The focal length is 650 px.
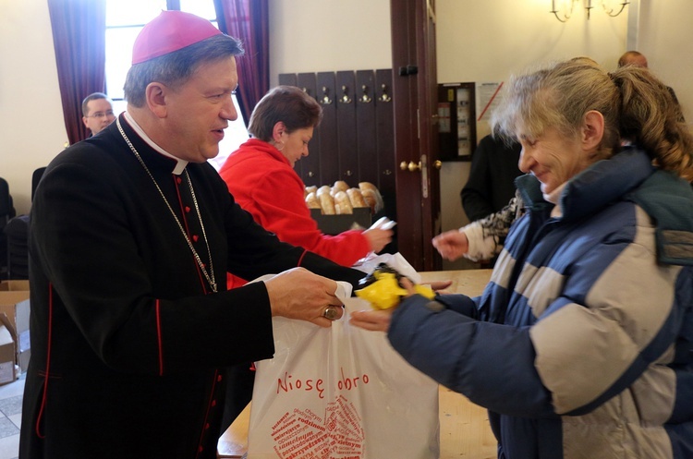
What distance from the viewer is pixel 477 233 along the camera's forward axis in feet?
5.70

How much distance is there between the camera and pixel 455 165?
5.55 m

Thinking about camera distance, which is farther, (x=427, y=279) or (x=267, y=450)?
(x=427, y=279)

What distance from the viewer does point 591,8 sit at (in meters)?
5.17

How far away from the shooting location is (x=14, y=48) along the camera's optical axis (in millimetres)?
6523

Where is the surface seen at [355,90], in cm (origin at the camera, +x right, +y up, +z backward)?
(8, 123, -580)

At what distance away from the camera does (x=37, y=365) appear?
1319mm

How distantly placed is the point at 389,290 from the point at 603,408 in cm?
39

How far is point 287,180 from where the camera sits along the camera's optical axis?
7.90 feet

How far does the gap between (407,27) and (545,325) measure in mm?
3126

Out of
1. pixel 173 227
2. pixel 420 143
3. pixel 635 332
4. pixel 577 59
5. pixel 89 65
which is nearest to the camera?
pixel 635 332

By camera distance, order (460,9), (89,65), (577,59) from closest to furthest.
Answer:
(577,59) → (460,9) → (89,65)

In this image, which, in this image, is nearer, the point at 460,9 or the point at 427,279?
the point at 427,279

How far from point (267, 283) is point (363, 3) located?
492 cm

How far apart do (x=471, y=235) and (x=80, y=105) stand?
5.66 metres

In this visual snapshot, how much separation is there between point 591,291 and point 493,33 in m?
4.80

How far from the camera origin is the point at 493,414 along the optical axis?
1.29 m

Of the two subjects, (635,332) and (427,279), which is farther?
(427,279)

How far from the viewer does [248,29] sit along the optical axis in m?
5.93

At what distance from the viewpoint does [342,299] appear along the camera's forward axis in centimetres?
144

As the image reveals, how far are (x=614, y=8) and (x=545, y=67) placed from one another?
454 centimetres

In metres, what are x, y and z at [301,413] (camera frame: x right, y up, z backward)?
(-0.10, -0.40, -1.41)

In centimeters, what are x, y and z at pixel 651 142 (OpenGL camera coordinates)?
(52, 15, -111)
